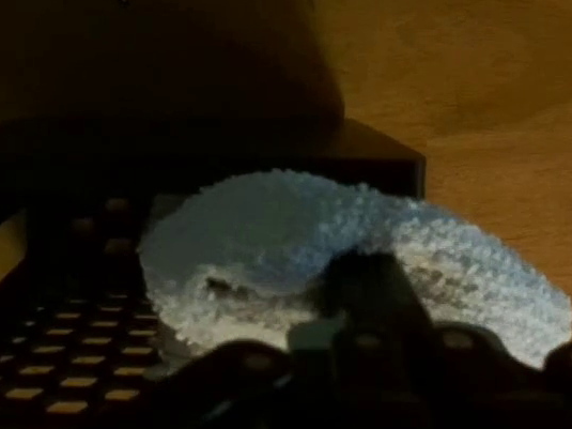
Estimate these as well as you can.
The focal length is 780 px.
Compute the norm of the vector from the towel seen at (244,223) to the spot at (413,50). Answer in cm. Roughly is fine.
The distance is about 18 centimetres.

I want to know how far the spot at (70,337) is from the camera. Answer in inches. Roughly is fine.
11 inches or so.

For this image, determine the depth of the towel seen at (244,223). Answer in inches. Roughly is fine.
Roughly 7 inches from the viewpoint.

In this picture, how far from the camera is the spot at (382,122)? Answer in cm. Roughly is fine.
33 centimetres, roughly.

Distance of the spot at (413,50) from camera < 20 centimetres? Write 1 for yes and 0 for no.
0

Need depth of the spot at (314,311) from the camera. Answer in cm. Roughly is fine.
Roughly 17 centimetres from the viewpoint.

